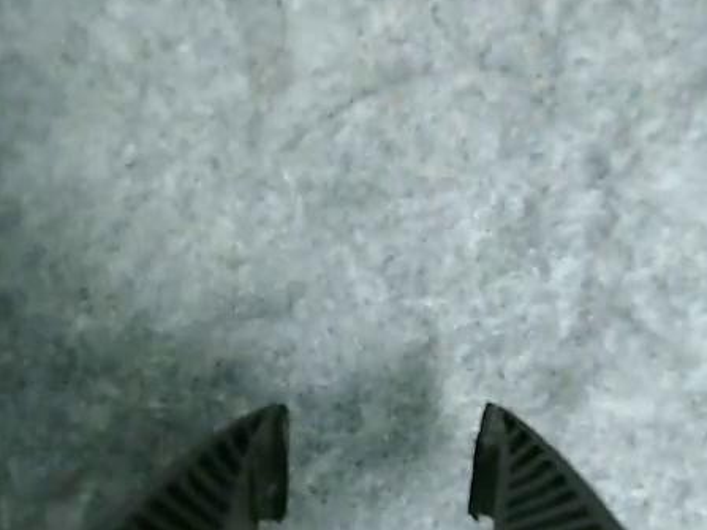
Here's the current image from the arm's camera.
- camera to pixel (271, 440) distance pls
Measure in millimetres.
- In camera coordinates, pixel (271, 440) has a depth of 114 millimetres.
- does the camera sit more than 60 millimetres from pixel (90, 388)
- yes
- Which is closer to the camera if you compare pixel (385, 217) and pixel (253, 486)?
- Measured from the camera, the closer of pixel (385, 217) and pixel (253, 486) is pixel (253, 486).
- Checking: how far is pixel (41, 176) from my camera right now in millimetres?
- From the lens, pixel (41, 176) is about 146 millimetres away.
- Is it more than 200 millimetres from the camera to pixel (704, 378)?
- no
- distance camera pixel (247, 287)
Measure in millimetres.
- The estimated depth of pixel (247, 287) from the camera is 142 millimetres.
- Please give distance of pixel (704, 378) from pixel (247, 287). Measure in millimetres.
- A straight line from pixel (704, 378) to pixel (247, 287) would be 92 millimetres long.
